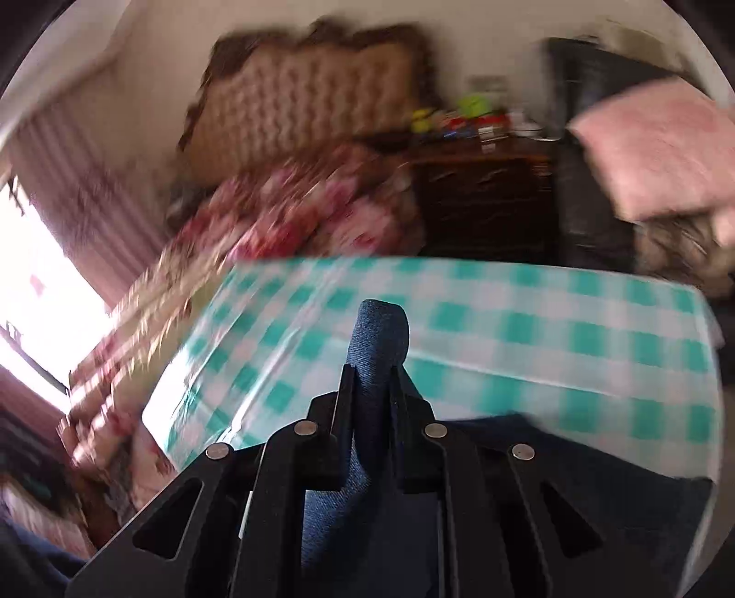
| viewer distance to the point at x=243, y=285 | 73.4 centimeters |
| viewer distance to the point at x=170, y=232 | 224.1 centimeters |
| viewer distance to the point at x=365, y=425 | 9.8 centimeters |
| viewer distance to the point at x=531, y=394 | 31.1 centimeters |
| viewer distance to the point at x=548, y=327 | 35.9 centimeters |
